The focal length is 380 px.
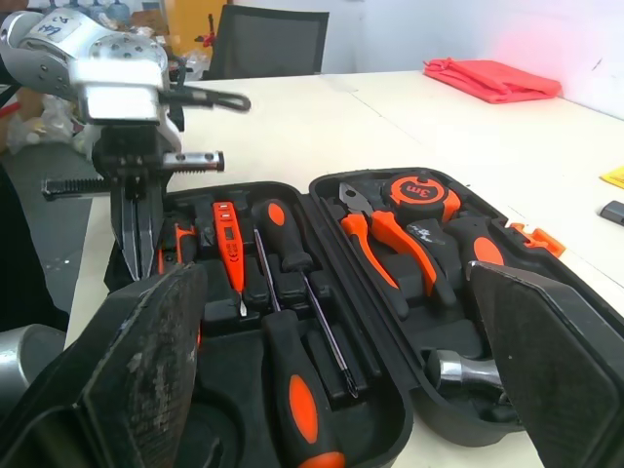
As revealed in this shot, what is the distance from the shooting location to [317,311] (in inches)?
9.03

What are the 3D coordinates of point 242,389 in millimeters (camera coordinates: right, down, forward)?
(-34, 78, 187)

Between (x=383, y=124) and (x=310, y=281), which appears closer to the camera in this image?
(x=310, y=281)

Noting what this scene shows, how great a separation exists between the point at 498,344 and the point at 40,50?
32.9 cm

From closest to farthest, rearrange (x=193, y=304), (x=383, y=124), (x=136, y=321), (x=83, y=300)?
(x=136, y=321)
(x=193, y=304)
(x=83, y=300)
(x=383, y=124)

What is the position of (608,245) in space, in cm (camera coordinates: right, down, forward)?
(26.1, 1.3, 33.3)

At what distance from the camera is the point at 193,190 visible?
0.310 meters

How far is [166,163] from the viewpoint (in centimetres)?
24.1

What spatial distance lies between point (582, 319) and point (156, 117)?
0.678 feet

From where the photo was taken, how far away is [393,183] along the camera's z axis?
343 mm

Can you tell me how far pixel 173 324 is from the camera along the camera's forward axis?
7.5cm

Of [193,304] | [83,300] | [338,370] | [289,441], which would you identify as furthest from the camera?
[83,300]

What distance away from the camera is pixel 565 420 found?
0.063 meters

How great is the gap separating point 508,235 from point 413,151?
217 millimetres

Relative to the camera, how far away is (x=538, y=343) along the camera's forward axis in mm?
70

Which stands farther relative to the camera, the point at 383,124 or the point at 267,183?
the point at 383,124

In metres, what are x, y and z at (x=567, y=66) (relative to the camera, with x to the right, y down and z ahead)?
(0.472, -0.303, 0.703)

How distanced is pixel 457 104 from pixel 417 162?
27.3 cm

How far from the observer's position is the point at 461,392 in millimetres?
189

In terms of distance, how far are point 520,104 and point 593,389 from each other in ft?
2.402

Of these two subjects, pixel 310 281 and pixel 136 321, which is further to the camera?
pixel 310 281

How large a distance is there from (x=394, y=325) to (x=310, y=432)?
0.242 feet

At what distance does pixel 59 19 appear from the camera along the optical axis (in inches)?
10.60
